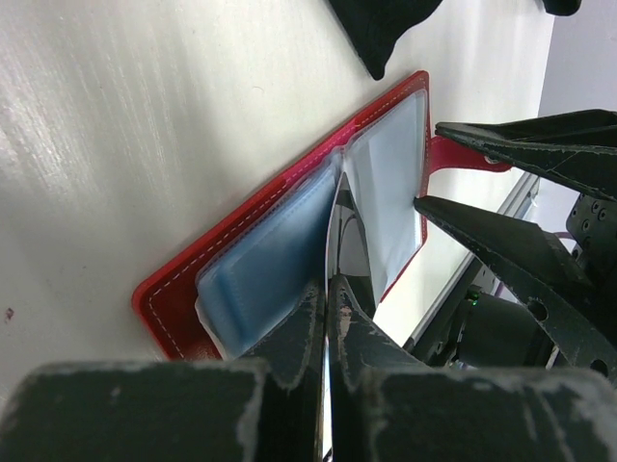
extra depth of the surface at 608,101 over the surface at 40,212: 0.372m
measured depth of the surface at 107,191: 0.094m
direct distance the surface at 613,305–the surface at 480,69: 0.167m
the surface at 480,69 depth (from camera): 0.258m
